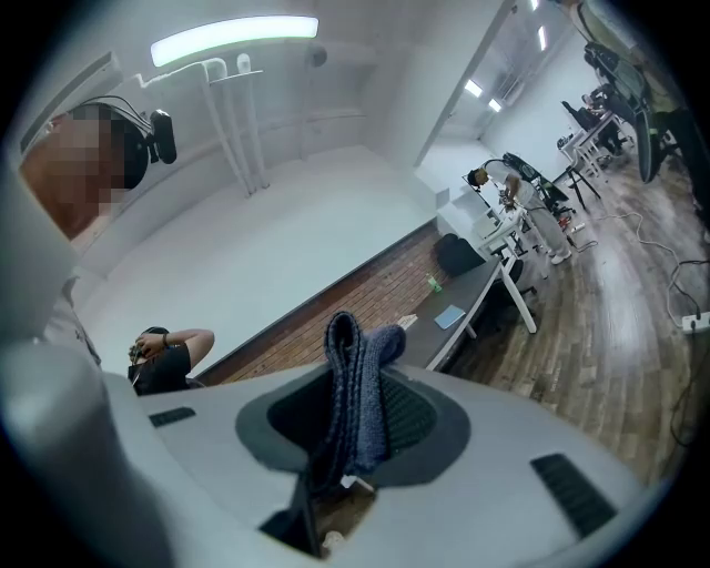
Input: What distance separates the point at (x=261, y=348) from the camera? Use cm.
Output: 122.1 cm.
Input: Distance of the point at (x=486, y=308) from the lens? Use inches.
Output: 68.7 in.
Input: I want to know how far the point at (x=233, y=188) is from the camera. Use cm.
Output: 150.5 cm.
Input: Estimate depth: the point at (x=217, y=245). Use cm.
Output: 127.8 cm.
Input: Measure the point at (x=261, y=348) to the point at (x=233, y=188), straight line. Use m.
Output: 1.736 m.
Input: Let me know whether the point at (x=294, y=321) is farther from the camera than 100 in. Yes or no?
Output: No.
